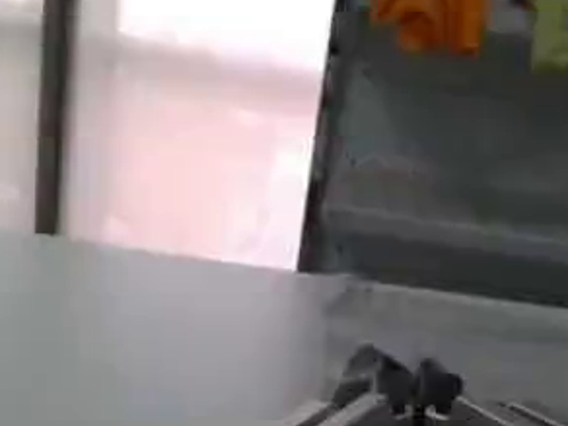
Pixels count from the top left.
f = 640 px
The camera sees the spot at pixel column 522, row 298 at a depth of 143cm.
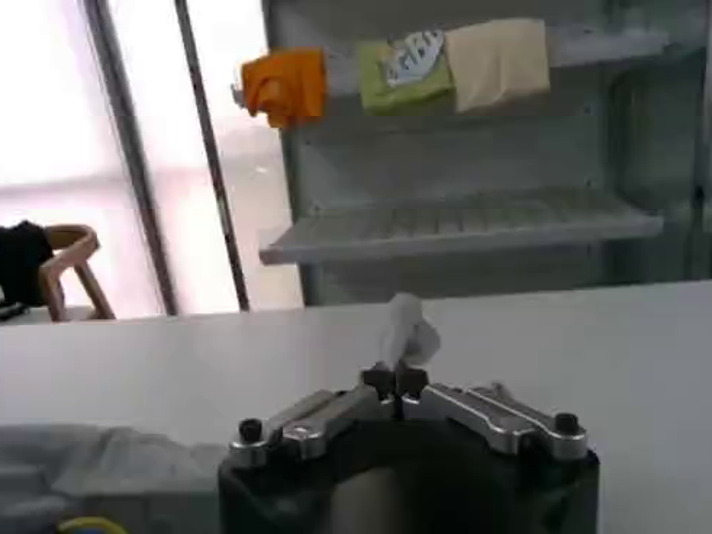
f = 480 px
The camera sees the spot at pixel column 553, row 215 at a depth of 109cm.
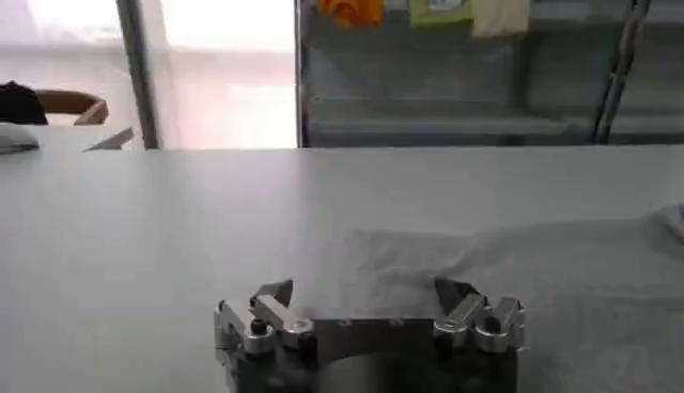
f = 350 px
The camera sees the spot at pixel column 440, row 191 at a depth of 43cm.
